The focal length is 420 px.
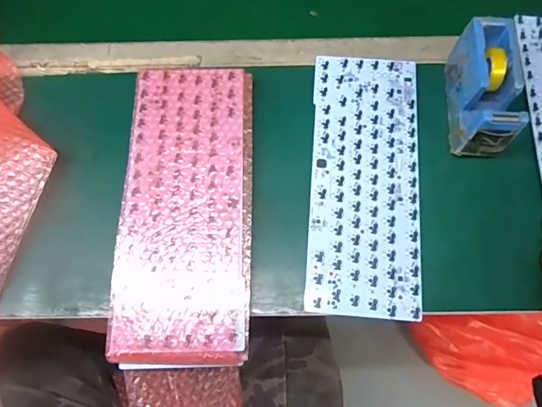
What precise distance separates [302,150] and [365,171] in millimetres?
76

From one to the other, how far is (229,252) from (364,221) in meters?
0.152

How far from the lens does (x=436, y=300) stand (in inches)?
17.10

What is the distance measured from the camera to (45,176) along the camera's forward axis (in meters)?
0.460

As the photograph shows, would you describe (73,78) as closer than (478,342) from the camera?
Yes

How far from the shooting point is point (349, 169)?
0.478 m

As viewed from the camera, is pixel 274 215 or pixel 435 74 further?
pixel 435 74

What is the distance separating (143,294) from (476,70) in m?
0.411

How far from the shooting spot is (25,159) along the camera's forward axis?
45.2cm

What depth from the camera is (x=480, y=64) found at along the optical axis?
17.05 inches

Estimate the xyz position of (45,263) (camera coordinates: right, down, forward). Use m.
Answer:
(-0.240, 0.064, 0.446)

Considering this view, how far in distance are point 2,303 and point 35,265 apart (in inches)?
1.93

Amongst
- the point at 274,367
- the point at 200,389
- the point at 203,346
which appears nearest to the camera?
the point at 203,346

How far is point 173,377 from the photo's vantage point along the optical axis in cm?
43.5

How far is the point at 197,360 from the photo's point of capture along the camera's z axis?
15.64 inches

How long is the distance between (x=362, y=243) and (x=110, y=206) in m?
0.285

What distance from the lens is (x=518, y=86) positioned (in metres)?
0.422

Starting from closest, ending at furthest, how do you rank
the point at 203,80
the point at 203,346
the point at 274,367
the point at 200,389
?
the point at 203,346
the point at 200,389
the point at 203,80
the point at 274,367

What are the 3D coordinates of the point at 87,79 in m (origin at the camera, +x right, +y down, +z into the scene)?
(-0.227, -0.154, 0.518)

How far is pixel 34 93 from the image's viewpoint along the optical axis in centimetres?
51.3

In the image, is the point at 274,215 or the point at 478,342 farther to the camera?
the point at 478,342

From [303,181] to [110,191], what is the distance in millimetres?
222

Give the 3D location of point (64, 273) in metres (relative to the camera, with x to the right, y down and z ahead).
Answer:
(-0.220, 0.075, 0.446)
